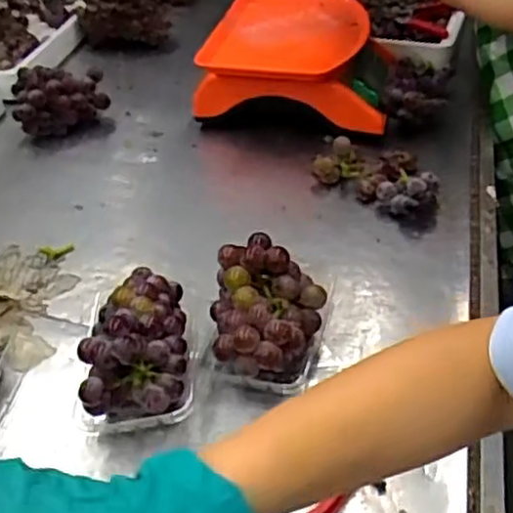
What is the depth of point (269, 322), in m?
0.631
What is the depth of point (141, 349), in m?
0.626
